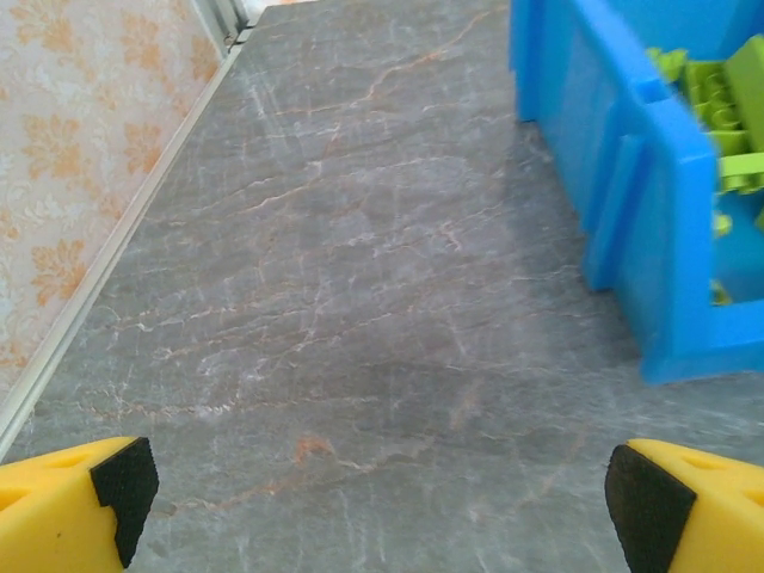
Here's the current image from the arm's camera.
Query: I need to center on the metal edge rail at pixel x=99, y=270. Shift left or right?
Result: left
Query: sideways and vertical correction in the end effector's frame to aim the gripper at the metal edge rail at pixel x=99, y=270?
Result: left: 19.4 cm, then down: 5.6 cm
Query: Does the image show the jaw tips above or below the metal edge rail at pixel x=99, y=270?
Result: below
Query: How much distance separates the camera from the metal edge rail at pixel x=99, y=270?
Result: 31.9 cm
